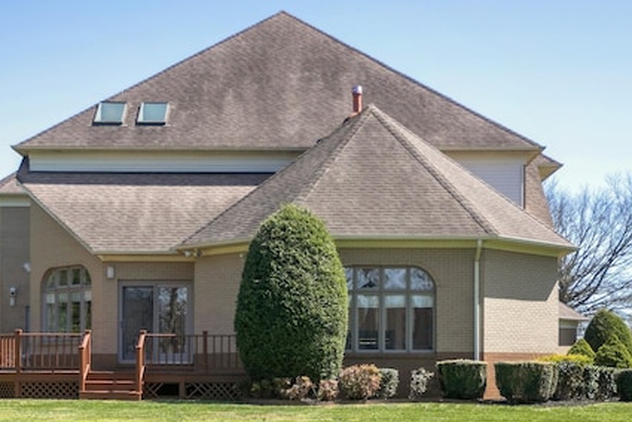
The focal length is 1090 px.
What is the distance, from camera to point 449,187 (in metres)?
26.1

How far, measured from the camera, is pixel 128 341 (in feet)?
95.4

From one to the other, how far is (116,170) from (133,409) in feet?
42.1

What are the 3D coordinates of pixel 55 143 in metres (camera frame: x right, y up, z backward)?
(-7.59, 1.97, -31.84)

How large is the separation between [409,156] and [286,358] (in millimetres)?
7319

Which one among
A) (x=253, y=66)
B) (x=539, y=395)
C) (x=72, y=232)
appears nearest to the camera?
(x=539, y=395)

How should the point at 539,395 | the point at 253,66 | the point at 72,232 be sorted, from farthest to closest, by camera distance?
1. the point at 253,66
2. the point at 72,232
3. the point at 539,395

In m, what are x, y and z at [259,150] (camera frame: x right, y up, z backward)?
(-1.63, 1.74, -31.63)

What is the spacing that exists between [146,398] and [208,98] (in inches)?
478

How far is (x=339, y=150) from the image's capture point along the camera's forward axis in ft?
90.6

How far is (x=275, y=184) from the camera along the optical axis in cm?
2820

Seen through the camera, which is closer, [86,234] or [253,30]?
[86,234]

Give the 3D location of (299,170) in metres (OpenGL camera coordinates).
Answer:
(-0.42, 1.06, -28.33)

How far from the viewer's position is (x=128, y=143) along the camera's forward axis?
104 feet

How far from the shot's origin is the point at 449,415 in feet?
63.1

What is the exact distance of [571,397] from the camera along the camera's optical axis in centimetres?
2291

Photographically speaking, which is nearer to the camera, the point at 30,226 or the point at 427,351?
the point at 427,351

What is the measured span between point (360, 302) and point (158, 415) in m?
7.35

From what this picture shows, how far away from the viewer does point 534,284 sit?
87.4 feet

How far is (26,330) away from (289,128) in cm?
992

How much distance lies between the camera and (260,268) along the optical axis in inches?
892

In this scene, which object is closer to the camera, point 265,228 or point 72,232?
point 265,228

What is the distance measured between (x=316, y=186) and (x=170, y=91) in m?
9.74
